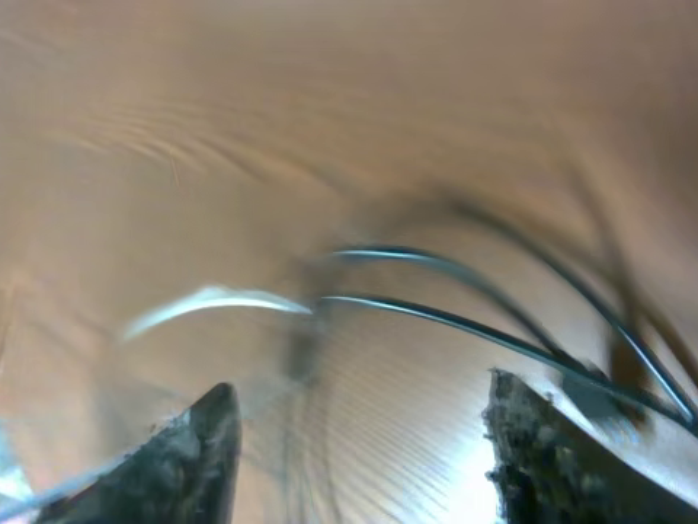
the camera and pixel 105,149 more than 40 cm apart?
yes
From where this photo was taken, how far away is pixel 487,434? Report lengths in centimetres. Roughly is fine.
21 cm
How far apart, point to point, are pixel 58,57 and pixel 636,115? Report lengths in centimetres. Roughly is fine.
81 cm
how far between pixel 93,350 and pixel 105,149
Report lengths in centimetres. Roughly is fine.
23 cm
From the camera, how far is pixel 58,57? Report lengths in centimetres. Roughly is fine.
71 cm
